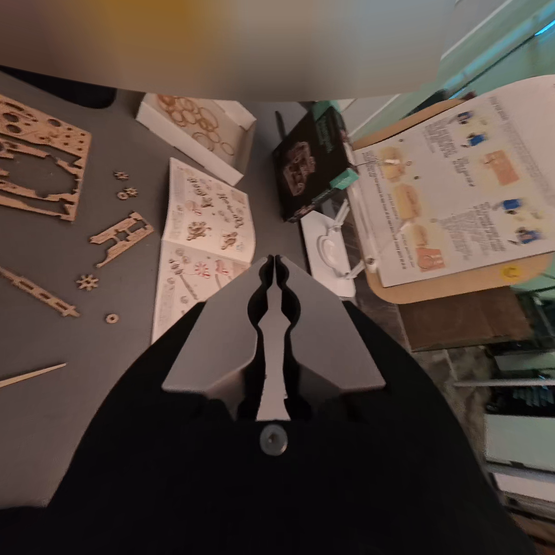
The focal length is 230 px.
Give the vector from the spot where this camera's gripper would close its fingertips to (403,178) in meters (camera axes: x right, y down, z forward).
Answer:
(0.228, -0.164, 0.264)

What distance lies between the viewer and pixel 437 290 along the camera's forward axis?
361 millimetres

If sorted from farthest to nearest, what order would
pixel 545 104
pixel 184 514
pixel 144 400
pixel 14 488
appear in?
pixel 545 104, pixel 14 488, pixel 144 400, pixel 184 514

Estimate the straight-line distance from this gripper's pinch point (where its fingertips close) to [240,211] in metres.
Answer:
0.29

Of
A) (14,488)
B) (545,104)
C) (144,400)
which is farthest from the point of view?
(545,104)

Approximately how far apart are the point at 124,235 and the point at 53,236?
0.203ft

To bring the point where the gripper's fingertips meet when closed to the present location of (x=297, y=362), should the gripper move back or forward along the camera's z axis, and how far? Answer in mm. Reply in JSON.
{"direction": "back", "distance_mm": 82}

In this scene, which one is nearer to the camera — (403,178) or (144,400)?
(144,400)

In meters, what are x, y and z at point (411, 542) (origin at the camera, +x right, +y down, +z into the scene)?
(0.022, 0.043, 0.038)

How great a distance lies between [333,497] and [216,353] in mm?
46

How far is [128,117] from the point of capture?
0.33 meters

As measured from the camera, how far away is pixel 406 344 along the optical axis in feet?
8.18

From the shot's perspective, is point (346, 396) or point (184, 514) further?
point (346, 396)

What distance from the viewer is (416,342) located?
245.5 centimetres

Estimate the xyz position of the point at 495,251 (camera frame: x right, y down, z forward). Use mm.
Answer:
(313, -38, 334)

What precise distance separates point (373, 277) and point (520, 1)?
3677 millimetres

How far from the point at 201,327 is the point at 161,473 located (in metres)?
0.04

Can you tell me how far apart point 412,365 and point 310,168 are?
1.475 ft

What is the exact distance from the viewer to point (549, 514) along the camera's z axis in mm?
2732

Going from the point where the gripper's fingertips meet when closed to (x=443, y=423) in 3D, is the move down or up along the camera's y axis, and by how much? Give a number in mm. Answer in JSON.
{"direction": "down", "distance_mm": 49}

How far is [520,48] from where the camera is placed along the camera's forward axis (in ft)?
9.42

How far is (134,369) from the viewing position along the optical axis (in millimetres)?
69

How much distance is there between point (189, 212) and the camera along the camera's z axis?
33.1cm

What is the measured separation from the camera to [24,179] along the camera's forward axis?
0.23m

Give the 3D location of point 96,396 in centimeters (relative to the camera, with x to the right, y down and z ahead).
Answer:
(-16.9, 11.1, 21.7)

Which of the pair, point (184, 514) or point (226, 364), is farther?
point (226, 364)

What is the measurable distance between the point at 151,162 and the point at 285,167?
276 mm
